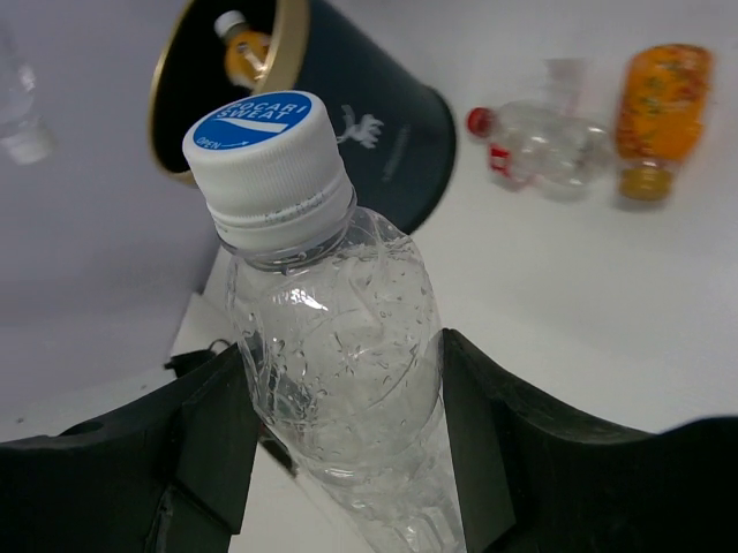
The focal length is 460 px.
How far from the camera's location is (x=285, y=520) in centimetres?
61.6

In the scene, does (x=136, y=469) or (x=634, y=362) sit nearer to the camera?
(x=136, y=469)

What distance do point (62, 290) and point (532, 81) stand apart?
73.3cm

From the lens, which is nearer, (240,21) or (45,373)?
(240,21)

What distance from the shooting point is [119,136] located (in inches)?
26.80

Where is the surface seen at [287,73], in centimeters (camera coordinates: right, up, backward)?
(-6.5, 16.2, -35.4)

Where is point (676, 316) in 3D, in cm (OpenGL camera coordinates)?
(25.1, -3.0, -37.1)

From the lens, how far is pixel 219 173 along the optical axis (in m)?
0.100

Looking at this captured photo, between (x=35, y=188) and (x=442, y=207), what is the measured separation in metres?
0.567

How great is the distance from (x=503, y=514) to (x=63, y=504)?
0.210ft

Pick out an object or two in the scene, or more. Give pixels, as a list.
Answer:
- clear capped bottle (334,311)

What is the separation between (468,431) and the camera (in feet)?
0.339

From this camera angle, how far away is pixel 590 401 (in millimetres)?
401

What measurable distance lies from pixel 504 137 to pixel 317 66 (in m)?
0.198

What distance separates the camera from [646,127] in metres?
0.360

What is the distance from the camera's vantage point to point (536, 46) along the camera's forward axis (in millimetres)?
495

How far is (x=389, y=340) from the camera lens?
134mm

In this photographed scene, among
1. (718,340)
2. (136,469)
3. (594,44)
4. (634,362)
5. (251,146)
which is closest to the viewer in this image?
(136,469)
